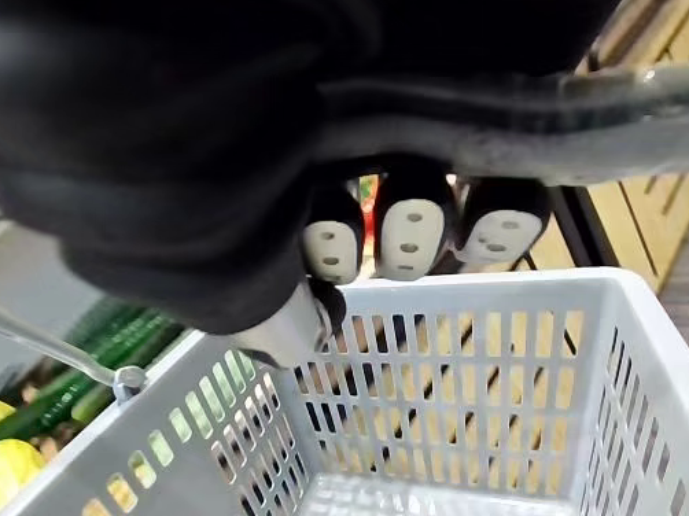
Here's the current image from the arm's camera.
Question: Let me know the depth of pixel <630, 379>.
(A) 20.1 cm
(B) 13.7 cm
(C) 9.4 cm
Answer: A

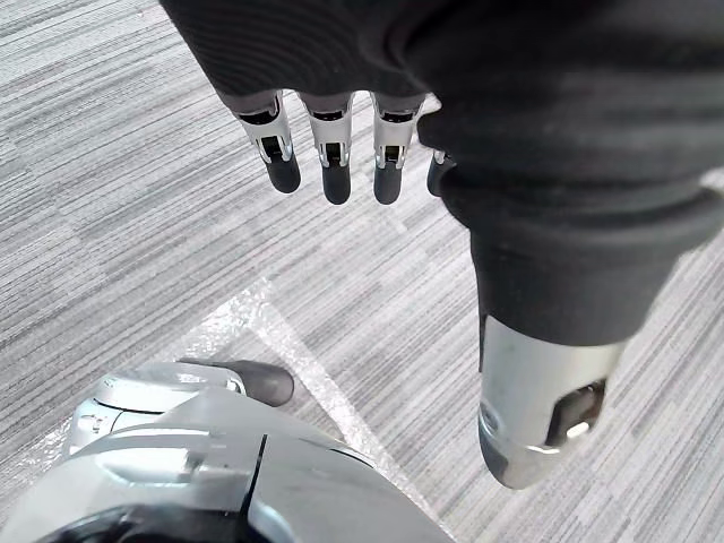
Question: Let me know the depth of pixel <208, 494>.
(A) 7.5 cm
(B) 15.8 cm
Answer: B

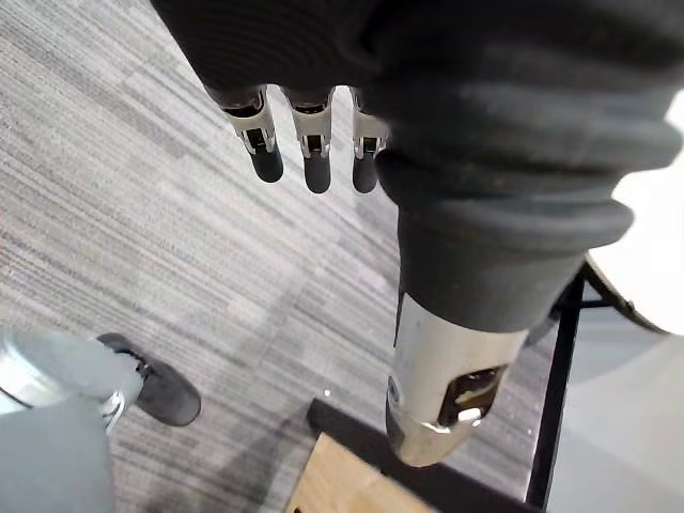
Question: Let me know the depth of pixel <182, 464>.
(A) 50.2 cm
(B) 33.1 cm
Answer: A

